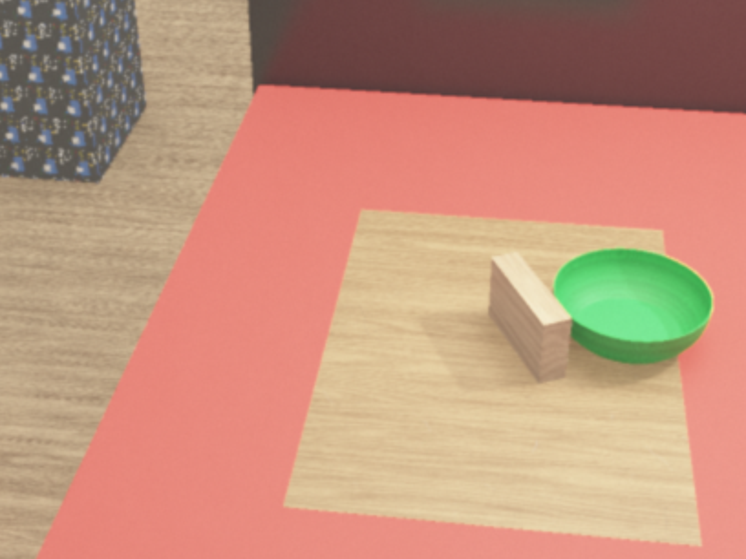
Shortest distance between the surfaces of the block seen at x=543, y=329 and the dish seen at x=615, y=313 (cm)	1.3 centimetres
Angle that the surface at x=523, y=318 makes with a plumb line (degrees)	1°
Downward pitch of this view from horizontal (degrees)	36°
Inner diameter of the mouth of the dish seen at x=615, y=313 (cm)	14.5 centimetres
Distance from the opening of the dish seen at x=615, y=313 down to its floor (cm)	4.4 centimetres
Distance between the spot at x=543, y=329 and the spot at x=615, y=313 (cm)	14.6 centimetres
